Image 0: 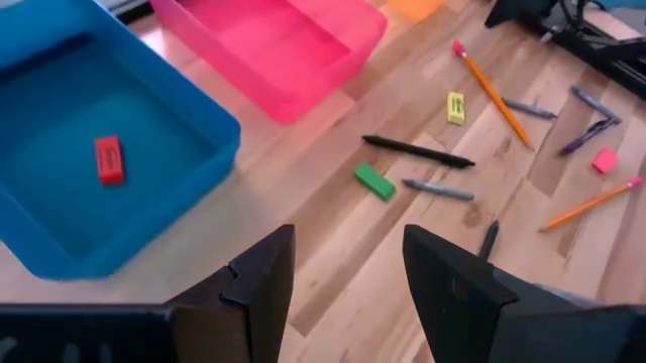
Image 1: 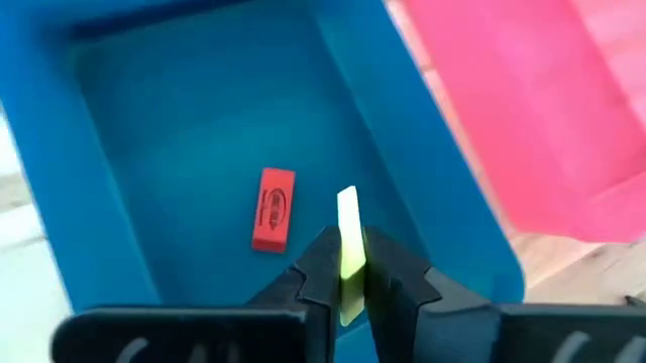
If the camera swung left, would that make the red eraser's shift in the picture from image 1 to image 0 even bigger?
no
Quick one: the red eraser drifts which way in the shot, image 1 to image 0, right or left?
left
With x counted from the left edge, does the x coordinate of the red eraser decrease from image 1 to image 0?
yes
